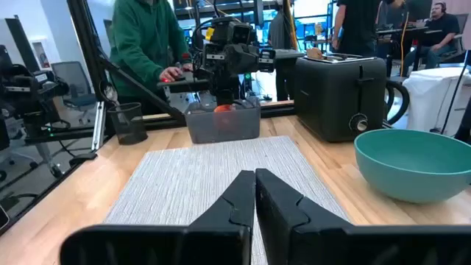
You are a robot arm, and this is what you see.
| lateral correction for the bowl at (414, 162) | right |
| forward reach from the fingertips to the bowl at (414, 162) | 25.9 centimetres |
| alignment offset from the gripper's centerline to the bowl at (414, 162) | right by 29.1 centimetres / down by 12.6 centimetres |
